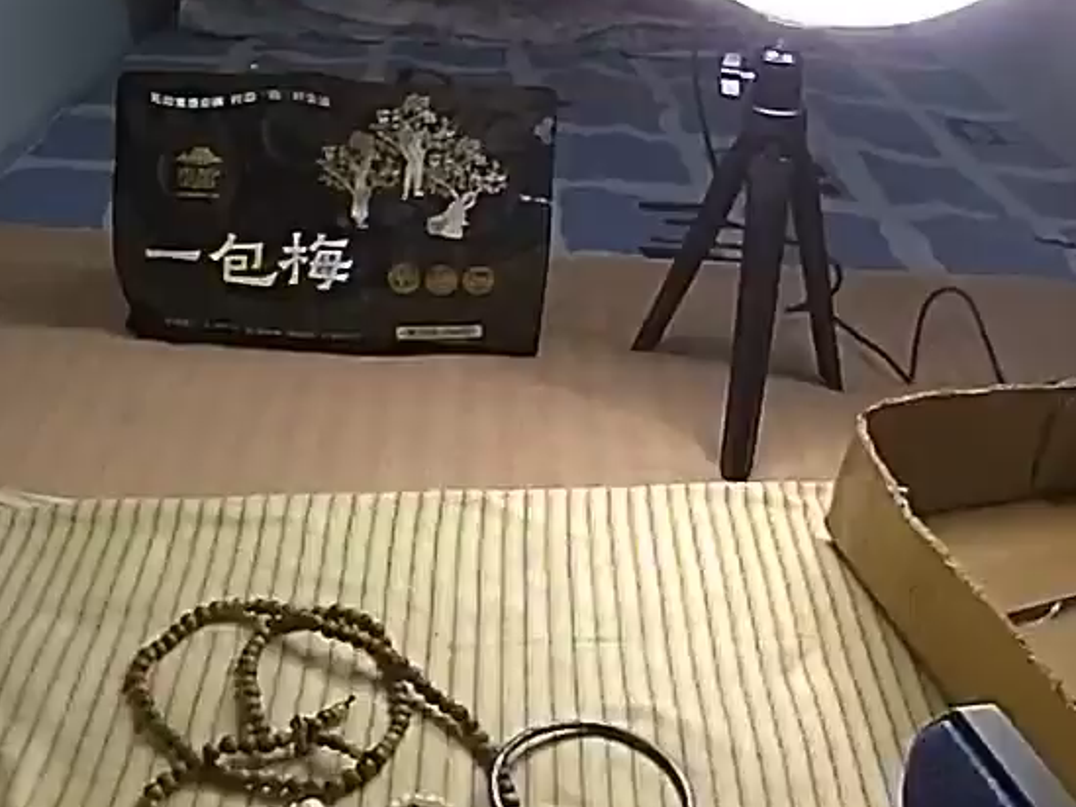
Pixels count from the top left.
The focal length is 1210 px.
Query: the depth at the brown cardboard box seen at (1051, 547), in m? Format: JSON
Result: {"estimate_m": 0.507}
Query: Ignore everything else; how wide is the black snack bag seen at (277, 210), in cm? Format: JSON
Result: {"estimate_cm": 14.9}
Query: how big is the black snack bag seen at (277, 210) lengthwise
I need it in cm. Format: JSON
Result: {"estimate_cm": 23.7}
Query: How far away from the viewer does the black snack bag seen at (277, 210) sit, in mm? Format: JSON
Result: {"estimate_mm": 648}
